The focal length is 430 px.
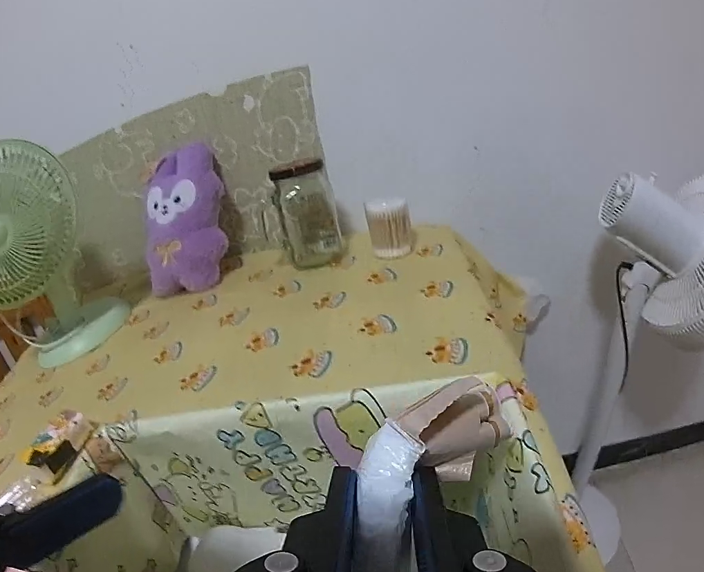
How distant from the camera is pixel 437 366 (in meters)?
0.33

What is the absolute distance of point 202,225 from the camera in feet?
1.89

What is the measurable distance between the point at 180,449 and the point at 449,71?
59.5cm

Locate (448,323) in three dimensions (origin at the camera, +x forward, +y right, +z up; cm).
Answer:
(38.3, 8.8, -3.3)

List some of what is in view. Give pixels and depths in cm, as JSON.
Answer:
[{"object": "white pedestal fan", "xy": [689, 256], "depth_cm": 45.4}, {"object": "open gift-wrap box", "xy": [261, 450], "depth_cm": 17.1}]

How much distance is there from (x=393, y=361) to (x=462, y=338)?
0.213 ft

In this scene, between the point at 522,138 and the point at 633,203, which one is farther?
the point at 522,138

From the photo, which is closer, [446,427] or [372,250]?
[446,427]

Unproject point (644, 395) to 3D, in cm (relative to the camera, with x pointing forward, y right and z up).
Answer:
(81.6, 69.3, -22.8)

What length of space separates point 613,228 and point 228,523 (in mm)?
562

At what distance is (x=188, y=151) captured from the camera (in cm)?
58.9

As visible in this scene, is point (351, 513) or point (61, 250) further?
point (61, 250)

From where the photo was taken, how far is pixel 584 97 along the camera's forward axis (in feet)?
1.83

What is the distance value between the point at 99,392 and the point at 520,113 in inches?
26.53

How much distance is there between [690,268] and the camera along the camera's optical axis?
1.500ft

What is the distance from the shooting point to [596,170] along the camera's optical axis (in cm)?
60.8

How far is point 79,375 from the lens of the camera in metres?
0.45

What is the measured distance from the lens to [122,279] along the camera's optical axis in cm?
70.4
